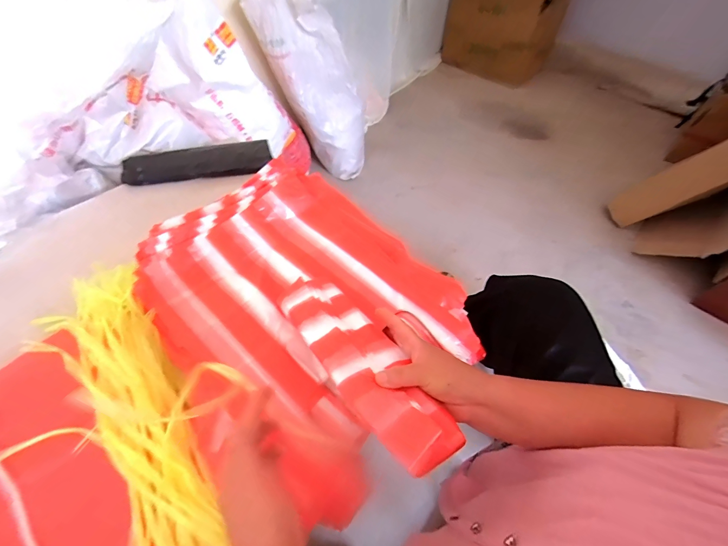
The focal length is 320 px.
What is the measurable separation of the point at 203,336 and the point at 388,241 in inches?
13.34

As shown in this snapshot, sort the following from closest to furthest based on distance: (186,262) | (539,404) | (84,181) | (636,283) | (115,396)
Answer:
(539,404) → (115,396) → (186,262) → (84,181) → (636,283)

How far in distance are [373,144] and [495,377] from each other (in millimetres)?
1583

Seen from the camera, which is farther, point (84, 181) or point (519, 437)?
point (84, 181)

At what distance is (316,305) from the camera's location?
442 millimetres

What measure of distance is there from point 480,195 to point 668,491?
1501mm

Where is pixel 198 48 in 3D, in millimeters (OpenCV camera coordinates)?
(-463, -628, 908)

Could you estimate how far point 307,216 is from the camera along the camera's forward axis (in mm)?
608

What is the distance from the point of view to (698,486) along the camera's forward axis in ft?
0.69

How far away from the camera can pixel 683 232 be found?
1.08 m

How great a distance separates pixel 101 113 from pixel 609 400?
107.9 cm

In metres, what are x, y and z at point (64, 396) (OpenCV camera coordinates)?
(-0.480, 0.197, 0.520)

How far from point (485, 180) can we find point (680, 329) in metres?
0.95

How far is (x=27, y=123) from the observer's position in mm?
683

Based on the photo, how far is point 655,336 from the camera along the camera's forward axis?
3.432ft

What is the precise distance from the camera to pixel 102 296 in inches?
21.74

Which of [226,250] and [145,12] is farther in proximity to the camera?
[145,12]

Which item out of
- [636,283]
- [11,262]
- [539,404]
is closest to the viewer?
[539,404]

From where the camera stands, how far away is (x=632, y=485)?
0.24 meters

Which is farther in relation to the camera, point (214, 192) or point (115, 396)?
point (214, 192)

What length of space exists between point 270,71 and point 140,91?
56.8cm

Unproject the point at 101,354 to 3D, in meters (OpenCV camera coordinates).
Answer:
(-0.397, 0.123, 0.491)

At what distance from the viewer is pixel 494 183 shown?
159.1cm
